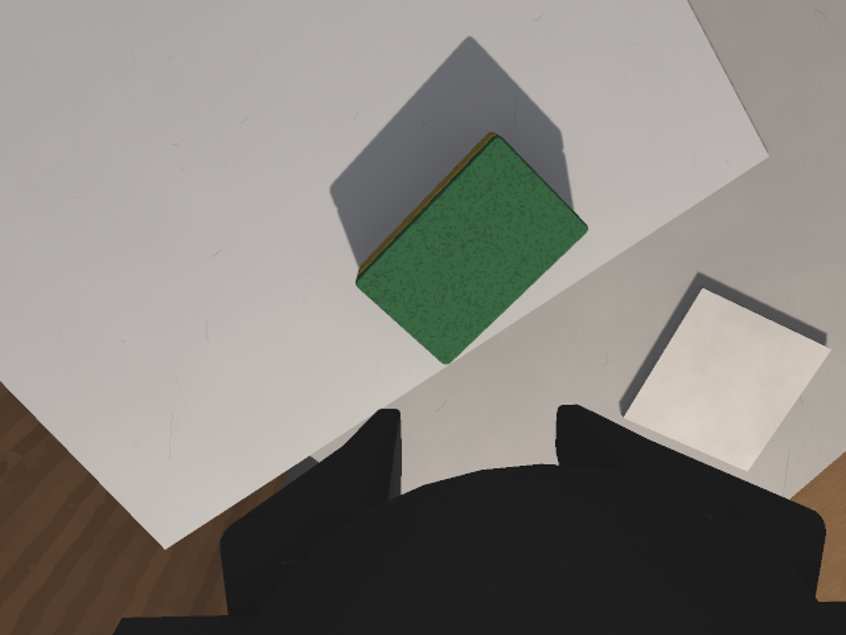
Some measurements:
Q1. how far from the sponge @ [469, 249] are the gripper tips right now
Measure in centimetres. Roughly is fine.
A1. 21

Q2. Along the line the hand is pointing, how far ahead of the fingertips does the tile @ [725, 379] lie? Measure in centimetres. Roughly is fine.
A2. 24

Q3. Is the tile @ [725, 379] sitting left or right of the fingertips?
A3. right

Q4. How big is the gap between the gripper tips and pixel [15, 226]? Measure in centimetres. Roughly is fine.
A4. 32

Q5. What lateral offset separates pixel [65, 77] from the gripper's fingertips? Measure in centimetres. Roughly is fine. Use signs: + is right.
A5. -18

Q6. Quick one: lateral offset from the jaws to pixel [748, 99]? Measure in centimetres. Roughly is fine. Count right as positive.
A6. 15

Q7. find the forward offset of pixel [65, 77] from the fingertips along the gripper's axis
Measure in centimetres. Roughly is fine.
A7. 24

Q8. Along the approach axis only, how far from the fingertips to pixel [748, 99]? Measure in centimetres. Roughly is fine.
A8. 24

